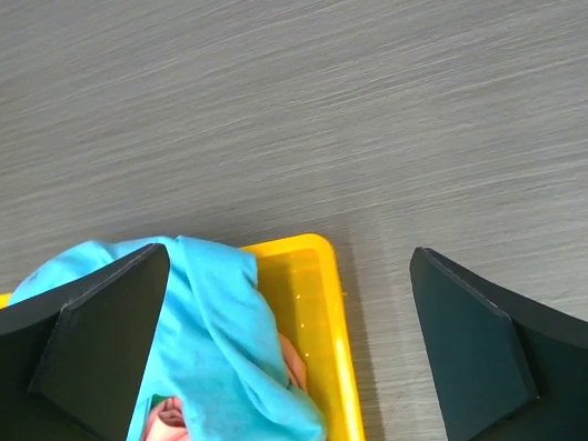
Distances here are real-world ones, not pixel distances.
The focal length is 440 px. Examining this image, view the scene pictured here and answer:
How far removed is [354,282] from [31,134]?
1.440 ft

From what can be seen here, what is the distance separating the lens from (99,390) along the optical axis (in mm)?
102

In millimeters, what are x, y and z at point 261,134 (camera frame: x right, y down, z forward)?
(-33, -87, 441)

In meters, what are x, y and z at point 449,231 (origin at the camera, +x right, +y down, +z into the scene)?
(0.134, 0.009, 0.374)

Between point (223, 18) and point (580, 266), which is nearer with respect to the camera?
point (580, 266)

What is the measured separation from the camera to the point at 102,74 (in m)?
0.517

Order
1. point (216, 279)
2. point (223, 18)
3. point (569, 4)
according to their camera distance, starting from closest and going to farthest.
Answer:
point (216, 279) → point (569, 4) → point (223, 18)

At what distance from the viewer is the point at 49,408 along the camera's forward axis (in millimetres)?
82

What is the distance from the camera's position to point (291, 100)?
0.437 m

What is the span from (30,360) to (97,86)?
0.516m

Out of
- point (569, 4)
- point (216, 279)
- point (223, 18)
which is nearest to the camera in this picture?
point (216, 279)

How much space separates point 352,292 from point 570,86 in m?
0.257

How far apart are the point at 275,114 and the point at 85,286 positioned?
0.359 m

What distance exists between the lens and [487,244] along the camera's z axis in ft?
1.191

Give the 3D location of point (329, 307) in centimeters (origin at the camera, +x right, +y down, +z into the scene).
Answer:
(2.7, 6.6, 33.3)

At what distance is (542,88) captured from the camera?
36.8 centimetres

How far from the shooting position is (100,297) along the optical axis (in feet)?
0.333

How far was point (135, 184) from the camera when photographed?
477 mm

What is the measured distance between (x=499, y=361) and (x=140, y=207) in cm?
43.7

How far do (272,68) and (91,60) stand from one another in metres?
0.243

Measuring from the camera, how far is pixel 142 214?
0.468 m

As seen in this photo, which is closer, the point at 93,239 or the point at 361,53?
the point at 361,53

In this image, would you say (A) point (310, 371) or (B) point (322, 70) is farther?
(B) point (322, 70)
